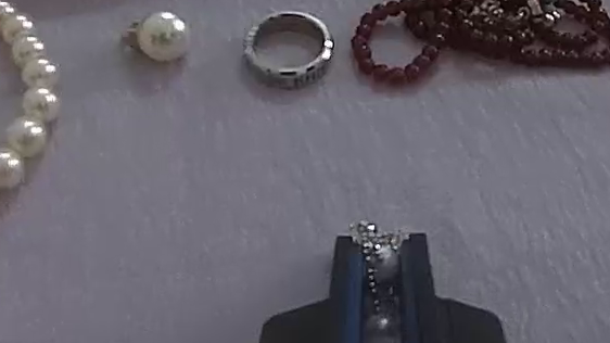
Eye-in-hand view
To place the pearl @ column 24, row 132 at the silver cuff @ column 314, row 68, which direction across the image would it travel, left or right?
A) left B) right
B
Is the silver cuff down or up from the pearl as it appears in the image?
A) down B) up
B
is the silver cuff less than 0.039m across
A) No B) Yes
B
